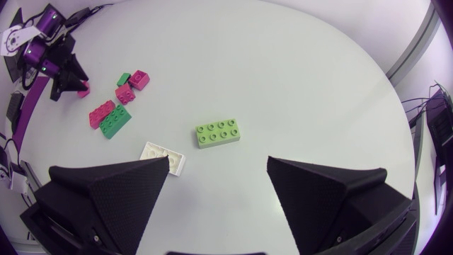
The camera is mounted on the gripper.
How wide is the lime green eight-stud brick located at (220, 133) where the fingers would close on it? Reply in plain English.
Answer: Just about 1.3 inches.
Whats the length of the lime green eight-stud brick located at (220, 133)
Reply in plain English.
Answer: It measures roughly 2.4 inches.
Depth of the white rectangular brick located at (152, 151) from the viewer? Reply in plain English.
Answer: Its depth is about 8.7 inches.
